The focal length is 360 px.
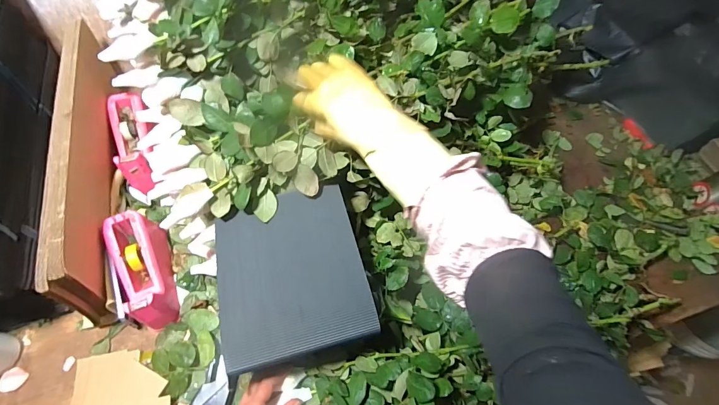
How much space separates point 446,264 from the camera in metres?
0.368

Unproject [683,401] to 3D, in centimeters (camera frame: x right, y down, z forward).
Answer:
(131.6, 80.7, 144.7)

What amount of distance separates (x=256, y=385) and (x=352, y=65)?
50.1 centimetres

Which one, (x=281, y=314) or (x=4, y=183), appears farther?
(x=4, y=183)

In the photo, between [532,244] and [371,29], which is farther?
[371,29]

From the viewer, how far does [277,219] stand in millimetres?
585

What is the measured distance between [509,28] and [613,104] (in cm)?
54.4

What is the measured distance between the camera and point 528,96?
642 mm

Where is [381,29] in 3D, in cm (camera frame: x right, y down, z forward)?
(4.2, -32.5, 67.0)

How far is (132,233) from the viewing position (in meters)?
0.647

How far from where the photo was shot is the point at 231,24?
0.568 metres

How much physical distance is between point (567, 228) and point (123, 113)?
3.176 feet

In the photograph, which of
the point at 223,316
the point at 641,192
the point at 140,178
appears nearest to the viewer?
the point at 223,316

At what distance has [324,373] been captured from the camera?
56.6 centimetres

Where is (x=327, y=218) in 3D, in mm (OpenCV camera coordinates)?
(-53, 26, 585)

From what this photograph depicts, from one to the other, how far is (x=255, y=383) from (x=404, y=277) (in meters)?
0.276

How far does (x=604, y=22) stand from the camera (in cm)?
96.8

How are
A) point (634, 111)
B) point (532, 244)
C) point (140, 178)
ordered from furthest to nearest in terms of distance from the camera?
point (634, 111), point (140, 178), point (532, 244)

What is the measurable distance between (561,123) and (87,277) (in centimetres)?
109.1

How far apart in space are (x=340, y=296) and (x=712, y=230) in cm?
87.2

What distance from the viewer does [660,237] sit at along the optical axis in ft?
2.577

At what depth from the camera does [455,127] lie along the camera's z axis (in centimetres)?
68.4

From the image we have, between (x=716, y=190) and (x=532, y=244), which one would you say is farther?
(x=716, y=190)
